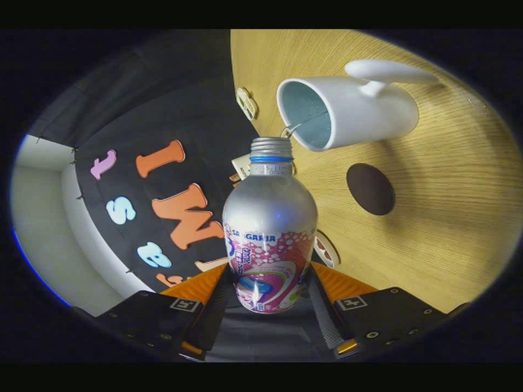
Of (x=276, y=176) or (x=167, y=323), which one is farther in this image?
(x=276, y=176)

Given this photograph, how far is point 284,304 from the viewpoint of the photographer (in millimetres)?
114

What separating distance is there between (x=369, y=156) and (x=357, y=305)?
155 mm

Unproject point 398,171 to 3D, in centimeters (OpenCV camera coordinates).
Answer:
(12.0, -2.7, 12.0)

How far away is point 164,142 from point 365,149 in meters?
0.697

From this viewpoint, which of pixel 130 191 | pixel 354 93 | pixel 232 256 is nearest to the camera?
pixel 354 93

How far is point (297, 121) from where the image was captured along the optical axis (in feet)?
0.406

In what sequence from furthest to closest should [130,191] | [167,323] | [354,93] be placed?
[130,191], [354,93], [167,323]

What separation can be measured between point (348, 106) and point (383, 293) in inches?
4.59

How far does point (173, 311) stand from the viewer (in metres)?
0.058

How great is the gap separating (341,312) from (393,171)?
14.0 centimetres

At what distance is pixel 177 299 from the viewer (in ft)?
0.228

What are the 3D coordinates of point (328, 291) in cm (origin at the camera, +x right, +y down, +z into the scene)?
(3.9, 6.4, 8.5)

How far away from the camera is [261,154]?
0.332 feet

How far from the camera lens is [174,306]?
6.3cm

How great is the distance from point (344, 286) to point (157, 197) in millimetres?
756

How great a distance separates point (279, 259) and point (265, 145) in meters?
0.077

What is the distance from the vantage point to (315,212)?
10.4 cm

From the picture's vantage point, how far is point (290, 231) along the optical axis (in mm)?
94

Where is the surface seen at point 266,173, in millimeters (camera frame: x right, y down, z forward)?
(3, -15, 104)

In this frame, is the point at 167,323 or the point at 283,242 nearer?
the point at 167,323

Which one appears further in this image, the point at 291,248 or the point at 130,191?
the point at 130,191

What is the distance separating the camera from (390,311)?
47 mm
